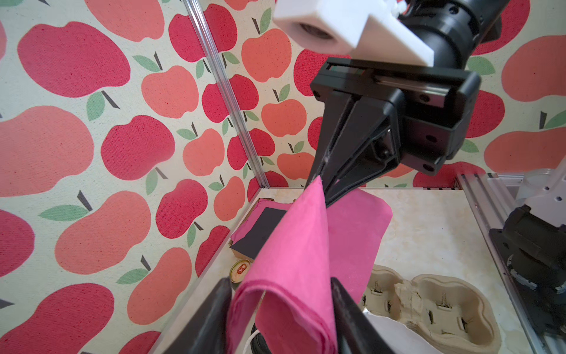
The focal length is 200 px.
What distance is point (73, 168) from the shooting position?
41.5 centimetres

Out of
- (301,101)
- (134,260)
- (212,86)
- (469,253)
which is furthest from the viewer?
(212,86)

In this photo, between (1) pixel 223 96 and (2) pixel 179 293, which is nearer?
(2) pixel 179 293

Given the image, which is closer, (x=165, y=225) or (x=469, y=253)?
(x=469, y=253)

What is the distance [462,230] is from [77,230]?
2.865 ft

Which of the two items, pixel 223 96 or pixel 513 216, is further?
pixel 223 96

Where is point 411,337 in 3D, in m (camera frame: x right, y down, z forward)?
(0.112, 0.129, 0.167)

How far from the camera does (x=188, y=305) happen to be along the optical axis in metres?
0.555

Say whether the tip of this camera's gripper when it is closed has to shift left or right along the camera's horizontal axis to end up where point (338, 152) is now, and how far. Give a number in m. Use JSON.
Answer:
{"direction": "right", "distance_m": 0.041}

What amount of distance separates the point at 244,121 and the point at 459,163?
0.755 metres

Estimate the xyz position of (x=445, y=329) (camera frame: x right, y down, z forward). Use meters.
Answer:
(0.280, 0.245, 0.332)

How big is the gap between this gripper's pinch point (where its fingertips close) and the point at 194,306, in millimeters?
587

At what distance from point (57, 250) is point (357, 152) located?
1.866 ft

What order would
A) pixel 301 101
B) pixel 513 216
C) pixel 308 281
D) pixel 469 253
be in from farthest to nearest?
1. pixel 301 101
2. pixel 469 253
3. pixel 513 216
4. pixel 308 281

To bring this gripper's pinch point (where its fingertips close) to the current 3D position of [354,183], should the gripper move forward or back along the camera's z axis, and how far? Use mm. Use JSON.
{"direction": "forward", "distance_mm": 60}

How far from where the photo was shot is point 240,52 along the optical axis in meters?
0.688

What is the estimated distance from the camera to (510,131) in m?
0.517

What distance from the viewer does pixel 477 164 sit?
58.8 cm

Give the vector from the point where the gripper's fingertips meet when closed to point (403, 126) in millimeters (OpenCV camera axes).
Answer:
(85, -80, 39)

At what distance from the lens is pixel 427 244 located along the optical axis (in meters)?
0.483

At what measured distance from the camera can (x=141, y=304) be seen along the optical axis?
505mm

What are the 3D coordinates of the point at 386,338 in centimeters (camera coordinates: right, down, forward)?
(10.4, 14.8, 19.0)

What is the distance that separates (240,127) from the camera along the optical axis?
32.93 inches

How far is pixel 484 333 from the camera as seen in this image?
294 mm

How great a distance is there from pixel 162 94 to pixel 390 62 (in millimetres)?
636

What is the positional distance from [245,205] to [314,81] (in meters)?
0.771

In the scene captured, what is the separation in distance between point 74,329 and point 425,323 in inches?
26.30
